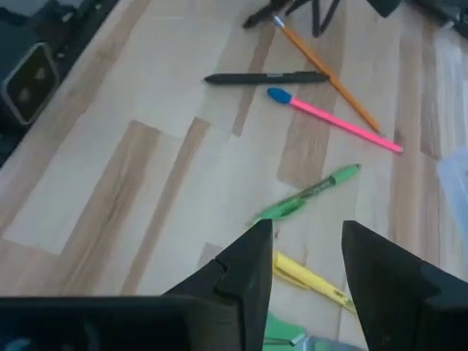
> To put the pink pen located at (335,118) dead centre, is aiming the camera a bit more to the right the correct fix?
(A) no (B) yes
(B) yes
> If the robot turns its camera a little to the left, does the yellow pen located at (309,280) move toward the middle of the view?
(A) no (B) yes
(A) no
